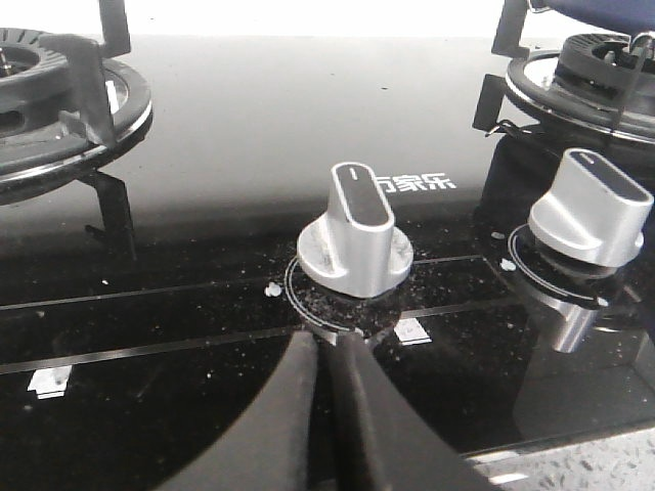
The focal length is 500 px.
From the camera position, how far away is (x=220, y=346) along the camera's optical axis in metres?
0.16

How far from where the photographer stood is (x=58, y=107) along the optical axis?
0.888 feet

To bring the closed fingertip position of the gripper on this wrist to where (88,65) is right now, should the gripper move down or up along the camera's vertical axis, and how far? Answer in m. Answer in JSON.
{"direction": "up", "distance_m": 0.103}

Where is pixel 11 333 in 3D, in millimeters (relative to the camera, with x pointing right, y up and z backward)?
(-101, -35, -163)

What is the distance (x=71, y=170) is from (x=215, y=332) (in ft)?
0.43

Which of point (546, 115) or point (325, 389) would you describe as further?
point (546, 115)

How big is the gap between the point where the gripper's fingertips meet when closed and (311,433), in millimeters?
35

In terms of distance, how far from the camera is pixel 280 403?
0.08m

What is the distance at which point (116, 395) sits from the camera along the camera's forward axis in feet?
0.48

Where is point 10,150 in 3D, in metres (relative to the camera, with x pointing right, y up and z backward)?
(-0.149, 0.035, -0.239)

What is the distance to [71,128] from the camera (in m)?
0.25

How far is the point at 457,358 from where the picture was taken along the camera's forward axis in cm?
16.6

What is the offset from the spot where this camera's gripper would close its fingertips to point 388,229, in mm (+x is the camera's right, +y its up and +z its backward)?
(19, 31, -43)

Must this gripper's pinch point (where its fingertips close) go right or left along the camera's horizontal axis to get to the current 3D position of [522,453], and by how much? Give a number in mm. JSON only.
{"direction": "right", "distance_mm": 54}

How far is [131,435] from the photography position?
137mm

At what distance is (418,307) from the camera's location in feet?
0.60

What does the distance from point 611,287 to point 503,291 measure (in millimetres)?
44

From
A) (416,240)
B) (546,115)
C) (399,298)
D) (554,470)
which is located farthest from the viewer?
(546,115)

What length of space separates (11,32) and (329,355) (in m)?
0.30

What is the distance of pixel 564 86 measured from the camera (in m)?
0.36

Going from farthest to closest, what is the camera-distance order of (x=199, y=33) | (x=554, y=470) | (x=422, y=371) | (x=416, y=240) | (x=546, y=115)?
(x=199, y=33), (x=546, y=115), (x=416, y=240), (x=422, y=371), (x=554, y=470)

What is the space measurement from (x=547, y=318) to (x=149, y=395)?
137mm

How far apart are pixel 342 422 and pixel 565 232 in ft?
0.47

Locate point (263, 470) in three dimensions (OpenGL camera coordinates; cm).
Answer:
(-0.8, -3.1, -6.4)

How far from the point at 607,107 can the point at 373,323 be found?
0.26m

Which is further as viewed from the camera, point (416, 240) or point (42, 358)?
point (416, 240)

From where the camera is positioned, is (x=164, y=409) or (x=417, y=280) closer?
(x=164, y=409)
